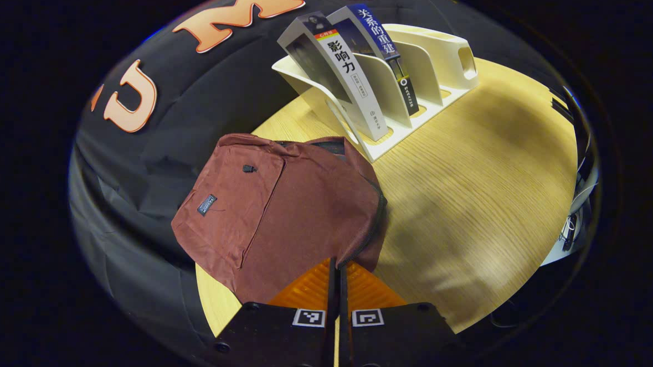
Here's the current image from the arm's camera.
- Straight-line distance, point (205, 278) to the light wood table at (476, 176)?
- 56.7 cm
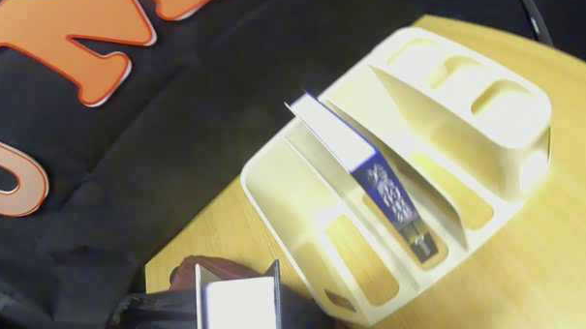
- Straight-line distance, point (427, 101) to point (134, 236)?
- 68.7 cm
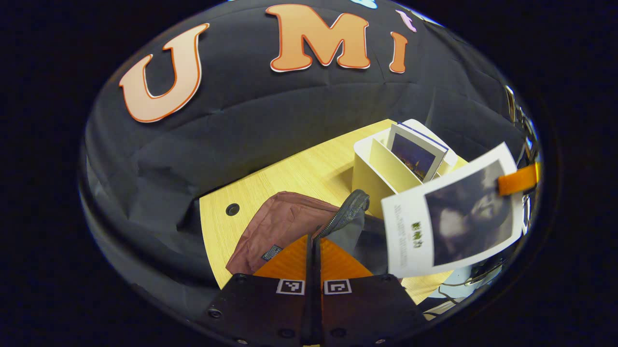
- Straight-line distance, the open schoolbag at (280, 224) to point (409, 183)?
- 34.1 cm
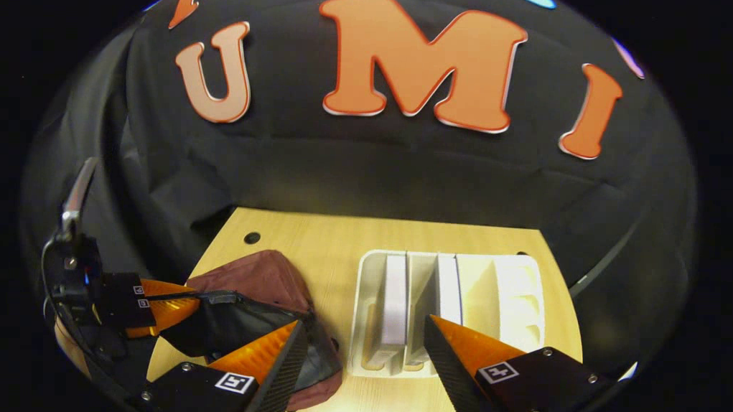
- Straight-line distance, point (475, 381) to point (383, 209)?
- 60.8 cm
